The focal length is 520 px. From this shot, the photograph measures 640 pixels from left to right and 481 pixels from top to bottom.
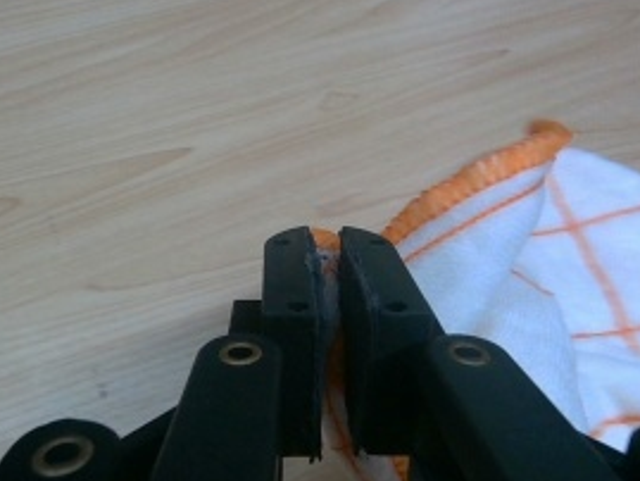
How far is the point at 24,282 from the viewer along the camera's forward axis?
17.6cm

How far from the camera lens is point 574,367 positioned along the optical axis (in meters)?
0.171

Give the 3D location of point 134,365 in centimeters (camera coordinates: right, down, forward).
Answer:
(-6.1, 4.1, 16.3)

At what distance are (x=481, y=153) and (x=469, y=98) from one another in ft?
0.120

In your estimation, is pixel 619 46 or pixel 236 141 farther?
pixel 619 46

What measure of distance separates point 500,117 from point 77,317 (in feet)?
0.669

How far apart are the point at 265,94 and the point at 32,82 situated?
11.2 centimetres

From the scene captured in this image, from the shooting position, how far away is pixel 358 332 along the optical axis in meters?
0.087

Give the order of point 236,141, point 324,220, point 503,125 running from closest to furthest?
1. point 324,220
2. point 236,141
3. point 503,125

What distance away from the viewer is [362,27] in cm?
28.5

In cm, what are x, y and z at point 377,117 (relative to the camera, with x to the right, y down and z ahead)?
(2.6, -5.6, 24.3)

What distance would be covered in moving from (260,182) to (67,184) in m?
0.079

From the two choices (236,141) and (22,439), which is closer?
(22,439)

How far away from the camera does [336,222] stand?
8.08 inches

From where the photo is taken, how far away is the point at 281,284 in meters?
0.091

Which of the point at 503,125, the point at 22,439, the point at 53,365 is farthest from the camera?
the point at 503,125

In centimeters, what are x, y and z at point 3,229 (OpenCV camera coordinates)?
(-12.1, -0.4, 18.7)

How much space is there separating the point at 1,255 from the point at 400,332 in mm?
164

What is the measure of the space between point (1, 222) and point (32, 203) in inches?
0.53

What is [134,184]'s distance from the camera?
207mm

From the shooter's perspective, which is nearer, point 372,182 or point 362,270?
point 362,270

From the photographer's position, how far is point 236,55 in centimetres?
26.2

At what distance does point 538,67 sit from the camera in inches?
10.90
